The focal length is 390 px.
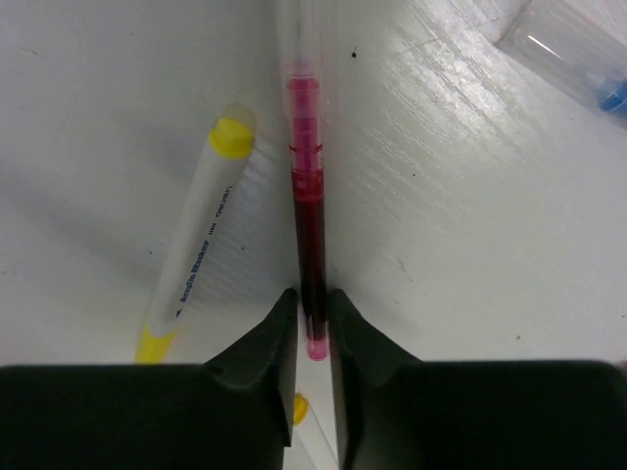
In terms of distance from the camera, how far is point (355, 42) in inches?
3.88

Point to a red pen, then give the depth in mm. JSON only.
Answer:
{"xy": [311, 196], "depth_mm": 117}

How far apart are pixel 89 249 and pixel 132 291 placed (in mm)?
23

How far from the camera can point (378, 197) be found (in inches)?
4.88

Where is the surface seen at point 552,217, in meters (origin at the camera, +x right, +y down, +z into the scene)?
(0.076, -0.007, 0.126)

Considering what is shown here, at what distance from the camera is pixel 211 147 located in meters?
0.112

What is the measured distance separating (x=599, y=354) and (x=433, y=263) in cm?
9.3

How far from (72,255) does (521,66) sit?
0.522 ft

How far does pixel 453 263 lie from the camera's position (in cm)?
13.8

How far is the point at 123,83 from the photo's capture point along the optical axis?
0.347 feet

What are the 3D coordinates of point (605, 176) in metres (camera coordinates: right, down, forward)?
(0.088, -0.019, 0.117)

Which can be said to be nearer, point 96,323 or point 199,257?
point 199,257

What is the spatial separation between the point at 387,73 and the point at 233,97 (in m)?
0.043

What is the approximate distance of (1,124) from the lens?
11.4cm

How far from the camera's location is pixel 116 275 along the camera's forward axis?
0.481ft

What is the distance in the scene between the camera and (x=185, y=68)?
0.103 meters

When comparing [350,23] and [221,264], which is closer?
[350,23]

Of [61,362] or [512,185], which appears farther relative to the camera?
[61,362]
